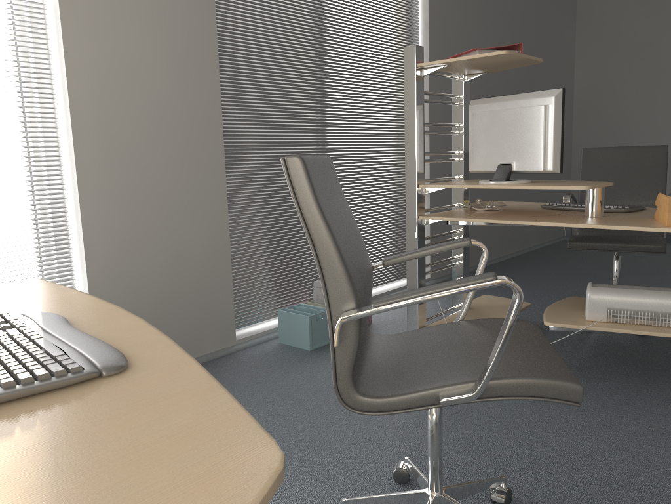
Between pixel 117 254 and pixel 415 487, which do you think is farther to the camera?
pixel 117 254

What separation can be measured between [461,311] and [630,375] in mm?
1394

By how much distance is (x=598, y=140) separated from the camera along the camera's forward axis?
6632 mm

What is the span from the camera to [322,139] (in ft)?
12.2

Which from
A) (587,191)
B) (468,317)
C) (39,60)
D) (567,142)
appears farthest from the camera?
(567,142)

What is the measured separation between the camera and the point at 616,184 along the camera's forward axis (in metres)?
3.57

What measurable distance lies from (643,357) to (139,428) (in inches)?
113

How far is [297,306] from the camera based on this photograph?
3392 millimetres

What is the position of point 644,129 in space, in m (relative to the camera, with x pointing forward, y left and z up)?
(6.31, -3.35, 1.33)

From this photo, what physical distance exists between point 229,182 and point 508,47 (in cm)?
160

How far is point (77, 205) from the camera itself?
253 cm

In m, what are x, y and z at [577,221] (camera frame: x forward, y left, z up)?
(2.51, -1.04, 0.13)

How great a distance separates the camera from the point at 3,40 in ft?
7.63

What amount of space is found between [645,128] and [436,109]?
3.09 m

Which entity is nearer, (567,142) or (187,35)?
(187,35)

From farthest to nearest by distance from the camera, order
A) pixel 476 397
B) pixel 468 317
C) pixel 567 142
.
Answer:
pixel 567 142 > pixel 468 317 > pixel 476 397

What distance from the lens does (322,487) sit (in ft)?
6.09

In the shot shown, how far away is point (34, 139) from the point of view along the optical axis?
2507 millimetres

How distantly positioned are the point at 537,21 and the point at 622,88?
136 centimetres

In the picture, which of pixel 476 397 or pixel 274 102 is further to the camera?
pixel 274 102

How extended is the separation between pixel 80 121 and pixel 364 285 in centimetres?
168

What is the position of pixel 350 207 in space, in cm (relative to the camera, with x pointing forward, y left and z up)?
(399, -11, 31)

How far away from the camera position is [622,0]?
6.27 metres
